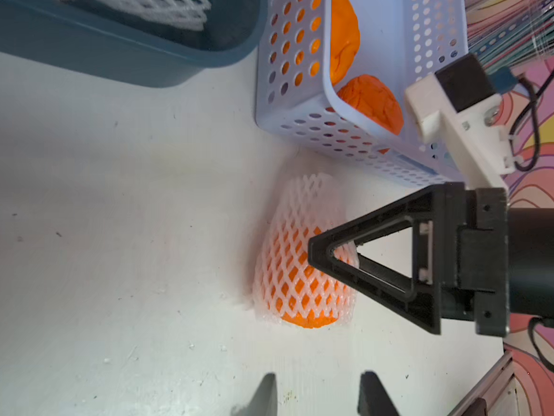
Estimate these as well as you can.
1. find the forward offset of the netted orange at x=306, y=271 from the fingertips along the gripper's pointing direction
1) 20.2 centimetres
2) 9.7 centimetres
2
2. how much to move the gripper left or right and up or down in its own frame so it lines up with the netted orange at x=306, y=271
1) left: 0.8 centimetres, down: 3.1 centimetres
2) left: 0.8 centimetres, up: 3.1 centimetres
1
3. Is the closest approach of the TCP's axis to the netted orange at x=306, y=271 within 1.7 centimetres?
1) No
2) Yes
1
